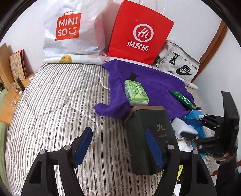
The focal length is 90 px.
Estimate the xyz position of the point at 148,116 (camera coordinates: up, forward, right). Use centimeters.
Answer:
(-2.1, 15.7, 5.2)

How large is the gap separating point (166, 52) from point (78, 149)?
0.508 metres

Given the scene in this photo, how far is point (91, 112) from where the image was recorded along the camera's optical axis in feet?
0.665

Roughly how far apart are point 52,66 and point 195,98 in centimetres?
73.6

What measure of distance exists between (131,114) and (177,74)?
16.68 inches

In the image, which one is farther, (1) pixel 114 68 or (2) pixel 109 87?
(1) pixel 114 68

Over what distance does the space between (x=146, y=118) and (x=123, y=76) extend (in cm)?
18.9

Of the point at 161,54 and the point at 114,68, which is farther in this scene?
the point at 161,54

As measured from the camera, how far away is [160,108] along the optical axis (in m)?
0.178

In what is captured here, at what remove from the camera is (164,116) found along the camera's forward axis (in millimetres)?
168

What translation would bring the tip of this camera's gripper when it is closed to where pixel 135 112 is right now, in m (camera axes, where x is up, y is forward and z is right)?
(0.021, 0.029, 0.030)

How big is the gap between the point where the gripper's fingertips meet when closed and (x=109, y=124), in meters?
0.070

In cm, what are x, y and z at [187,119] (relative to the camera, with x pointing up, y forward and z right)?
(-4.2, 20.6, 19.2)

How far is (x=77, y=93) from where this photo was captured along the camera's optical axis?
22.2 cm

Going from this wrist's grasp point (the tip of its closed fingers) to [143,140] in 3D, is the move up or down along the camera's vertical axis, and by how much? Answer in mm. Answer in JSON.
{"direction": "down", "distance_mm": 20}

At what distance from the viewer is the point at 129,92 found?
225mm

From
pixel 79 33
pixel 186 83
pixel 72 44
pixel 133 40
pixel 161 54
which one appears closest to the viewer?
pixel 79 33

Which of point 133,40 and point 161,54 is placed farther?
point 161,54

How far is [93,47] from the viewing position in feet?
0.906

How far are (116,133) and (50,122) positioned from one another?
0.481ft

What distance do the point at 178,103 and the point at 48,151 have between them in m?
0.419

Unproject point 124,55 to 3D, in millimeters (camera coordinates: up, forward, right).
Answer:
(216, 363, 24)

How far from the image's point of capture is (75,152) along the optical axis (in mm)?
69

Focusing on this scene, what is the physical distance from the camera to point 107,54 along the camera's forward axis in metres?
0.366

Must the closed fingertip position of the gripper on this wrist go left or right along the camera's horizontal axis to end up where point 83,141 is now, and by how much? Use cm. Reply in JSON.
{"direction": "left", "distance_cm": 3.7}

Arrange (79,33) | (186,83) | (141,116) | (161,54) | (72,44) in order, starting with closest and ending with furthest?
(141,116), (79,33), (72,44), (161,54), (186,83)

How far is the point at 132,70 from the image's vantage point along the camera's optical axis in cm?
32.6
